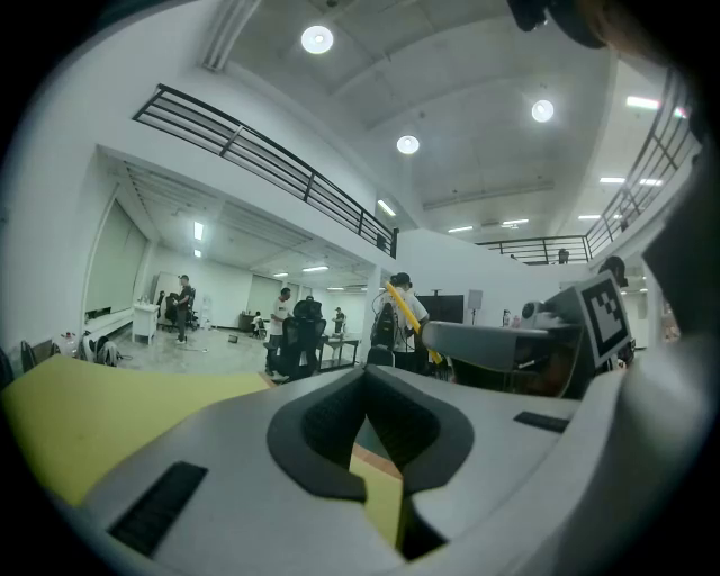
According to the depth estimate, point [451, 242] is 3.62 m from the camera.
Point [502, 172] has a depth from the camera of 3.68 m.
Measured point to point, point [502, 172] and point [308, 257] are 6.21 m apart.
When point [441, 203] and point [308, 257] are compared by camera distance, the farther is point [441, 203].
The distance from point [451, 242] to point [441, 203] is 3.07 m.
